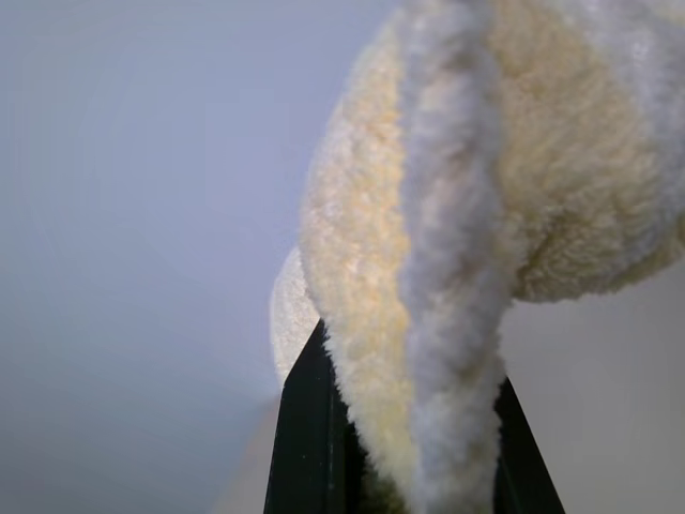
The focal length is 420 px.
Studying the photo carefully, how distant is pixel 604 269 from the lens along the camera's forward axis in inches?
2.57

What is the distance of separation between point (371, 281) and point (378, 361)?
12 mm

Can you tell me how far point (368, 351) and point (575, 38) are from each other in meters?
0.055

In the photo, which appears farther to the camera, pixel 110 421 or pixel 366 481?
pixel 110 421

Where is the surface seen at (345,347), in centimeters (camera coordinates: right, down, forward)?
(0.1, 1.4, 6.4)

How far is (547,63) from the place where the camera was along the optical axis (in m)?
0.061

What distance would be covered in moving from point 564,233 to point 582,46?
28 mm

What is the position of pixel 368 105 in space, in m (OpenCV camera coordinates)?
(0.005, -0.024, 0.067)

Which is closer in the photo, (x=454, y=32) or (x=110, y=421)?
(x=454, y=32)

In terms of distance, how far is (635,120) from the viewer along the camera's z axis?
6.1 centimetres

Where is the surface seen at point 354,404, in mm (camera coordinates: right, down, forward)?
(2, 22, 62)

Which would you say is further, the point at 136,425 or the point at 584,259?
the point at 136,425

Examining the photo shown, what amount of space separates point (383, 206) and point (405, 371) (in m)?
0.024

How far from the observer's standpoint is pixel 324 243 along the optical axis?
6.8 cm

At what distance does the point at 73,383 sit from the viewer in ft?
2.773

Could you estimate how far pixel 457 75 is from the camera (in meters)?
0.061

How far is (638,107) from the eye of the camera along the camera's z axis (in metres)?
0.061

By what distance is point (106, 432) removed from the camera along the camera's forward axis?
2.889 feet

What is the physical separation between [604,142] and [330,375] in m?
0.053

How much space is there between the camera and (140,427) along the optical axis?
2.894 ft
